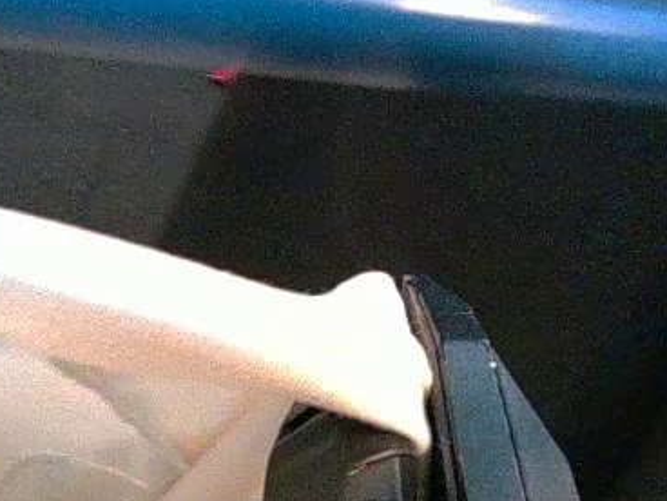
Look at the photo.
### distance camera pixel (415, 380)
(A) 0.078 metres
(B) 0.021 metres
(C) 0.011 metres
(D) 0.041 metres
(A)

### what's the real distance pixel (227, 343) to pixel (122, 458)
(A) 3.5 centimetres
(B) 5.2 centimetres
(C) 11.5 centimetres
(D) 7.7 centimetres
(B)

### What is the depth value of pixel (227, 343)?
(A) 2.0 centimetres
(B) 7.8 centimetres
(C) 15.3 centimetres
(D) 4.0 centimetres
(B)

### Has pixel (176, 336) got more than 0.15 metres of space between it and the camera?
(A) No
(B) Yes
(A)

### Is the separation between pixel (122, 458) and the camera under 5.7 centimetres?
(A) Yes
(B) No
(B)

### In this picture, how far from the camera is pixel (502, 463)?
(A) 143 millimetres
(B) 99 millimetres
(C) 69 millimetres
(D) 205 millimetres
(C)

